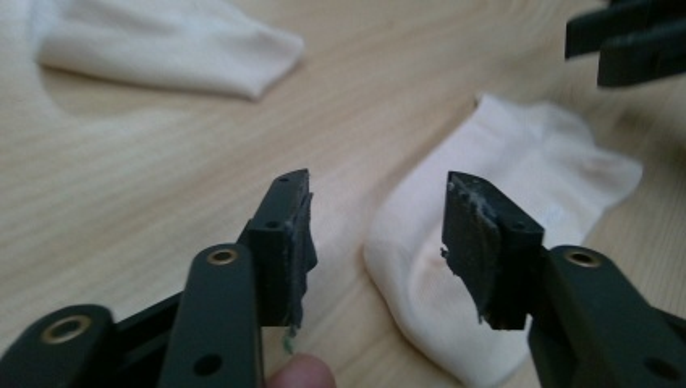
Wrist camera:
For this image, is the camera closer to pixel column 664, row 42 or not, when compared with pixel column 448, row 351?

no

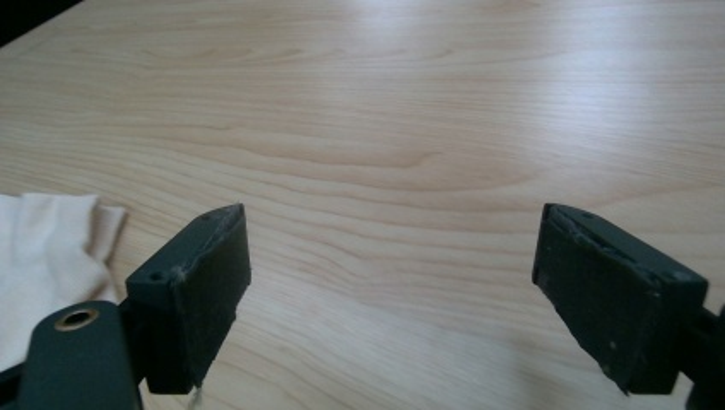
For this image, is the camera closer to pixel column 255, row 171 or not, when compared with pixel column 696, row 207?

no

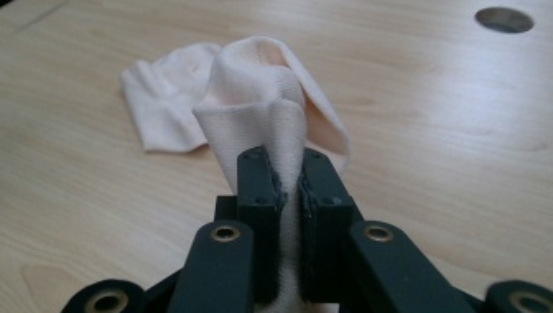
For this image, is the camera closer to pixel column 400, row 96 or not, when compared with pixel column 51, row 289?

no

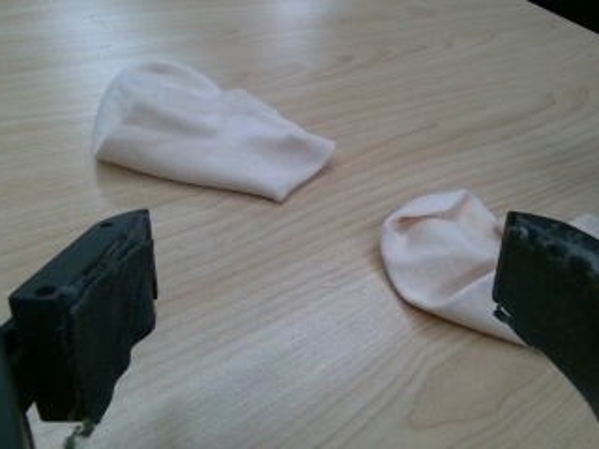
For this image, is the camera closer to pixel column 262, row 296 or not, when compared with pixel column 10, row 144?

yes

